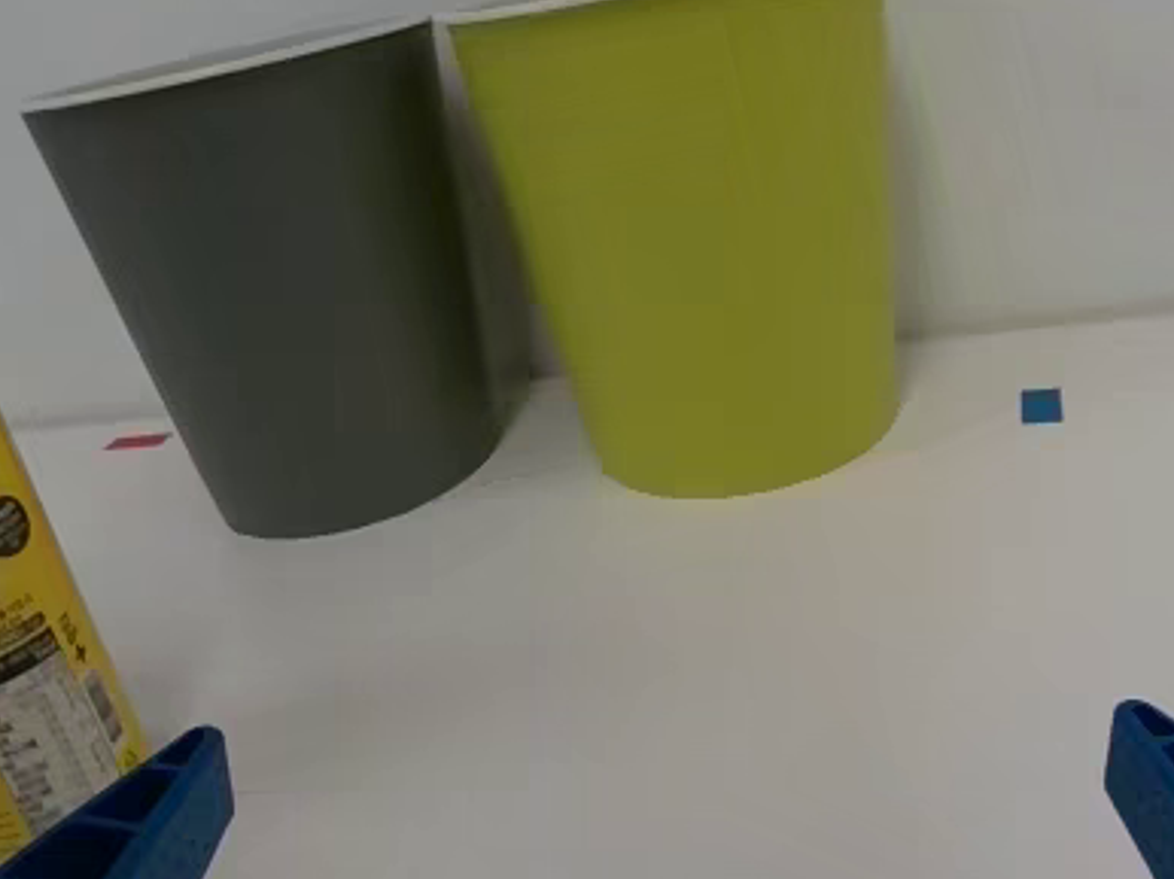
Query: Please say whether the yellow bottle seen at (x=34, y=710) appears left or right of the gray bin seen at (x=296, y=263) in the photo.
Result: left
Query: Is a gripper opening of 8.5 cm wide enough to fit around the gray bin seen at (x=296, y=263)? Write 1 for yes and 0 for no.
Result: 0
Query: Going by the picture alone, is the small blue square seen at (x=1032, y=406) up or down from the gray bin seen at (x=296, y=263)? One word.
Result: down
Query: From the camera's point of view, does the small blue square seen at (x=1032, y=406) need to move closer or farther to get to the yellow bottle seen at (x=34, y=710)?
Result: closer
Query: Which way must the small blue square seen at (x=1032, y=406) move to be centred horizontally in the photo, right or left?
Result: left
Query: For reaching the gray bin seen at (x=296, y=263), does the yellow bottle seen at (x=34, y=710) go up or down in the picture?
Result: up
